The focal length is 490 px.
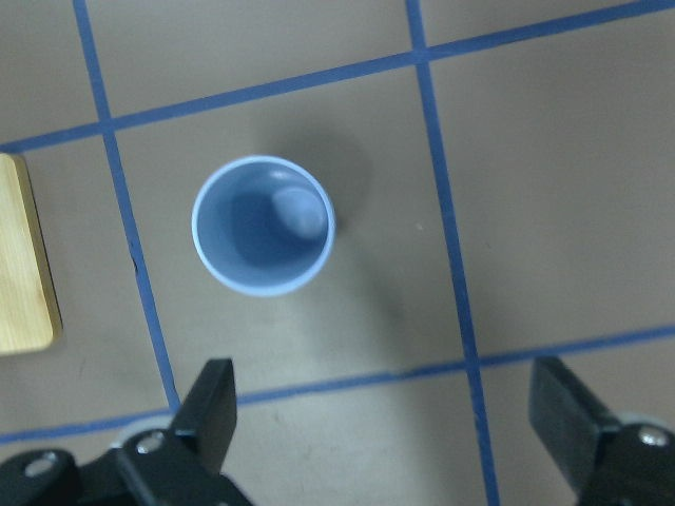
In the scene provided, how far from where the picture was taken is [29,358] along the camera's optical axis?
0.40 m

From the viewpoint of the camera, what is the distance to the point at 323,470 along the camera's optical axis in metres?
0.40

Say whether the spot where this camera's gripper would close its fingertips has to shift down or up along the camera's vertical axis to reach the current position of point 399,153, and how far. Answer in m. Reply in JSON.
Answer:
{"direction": "up", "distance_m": 0.111}

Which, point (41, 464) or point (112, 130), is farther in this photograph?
point (112, 130)

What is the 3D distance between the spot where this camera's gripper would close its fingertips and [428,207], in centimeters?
22.4

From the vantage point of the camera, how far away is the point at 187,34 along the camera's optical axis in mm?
361

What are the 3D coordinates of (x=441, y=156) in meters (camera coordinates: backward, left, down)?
(-0.360, -0.070, -0.070)

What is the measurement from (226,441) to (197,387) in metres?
0.02

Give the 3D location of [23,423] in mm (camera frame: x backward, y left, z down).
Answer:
(-411, 270, 144)

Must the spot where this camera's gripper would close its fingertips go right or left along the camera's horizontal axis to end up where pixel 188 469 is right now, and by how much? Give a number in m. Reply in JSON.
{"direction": "left", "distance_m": 0.040}

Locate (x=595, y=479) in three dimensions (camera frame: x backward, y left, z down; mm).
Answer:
(-81, -41, 38)

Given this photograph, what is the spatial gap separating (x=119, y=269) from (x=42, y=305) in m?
0.07

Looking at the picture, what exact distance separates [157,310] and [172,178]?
10.5cm

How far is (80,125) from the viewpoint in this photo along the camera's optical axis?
1.232 feet

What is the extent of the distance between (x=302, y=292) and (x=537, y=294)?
0.581 feet

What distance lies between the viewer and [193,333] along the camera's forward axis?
1.283ft

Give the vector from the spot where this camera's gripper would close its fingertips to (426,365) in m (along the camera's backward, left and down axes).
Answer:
(-0.222, -0.051, 0.049)

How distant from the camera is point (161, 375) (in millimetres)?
398

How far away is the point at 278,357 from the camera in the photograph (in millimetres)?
389

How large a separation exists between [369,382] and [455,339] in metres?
0.07

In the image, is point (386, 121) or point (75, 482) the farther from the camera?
point (386, 121)

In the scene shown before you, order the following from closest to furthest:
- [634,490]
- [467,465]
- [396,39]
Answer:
[634,490], [396,39], [467,465]

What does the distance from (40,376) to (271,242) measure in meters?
0.23

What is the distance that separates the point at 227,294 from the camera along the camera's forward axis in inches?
15.16

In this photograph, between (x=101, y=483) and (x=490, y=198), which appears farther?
(x=490, y=198)

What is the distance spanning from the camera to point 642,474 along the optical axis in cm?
8.7

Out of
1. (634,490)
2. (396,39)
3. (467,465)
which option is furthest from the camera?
(467,465)
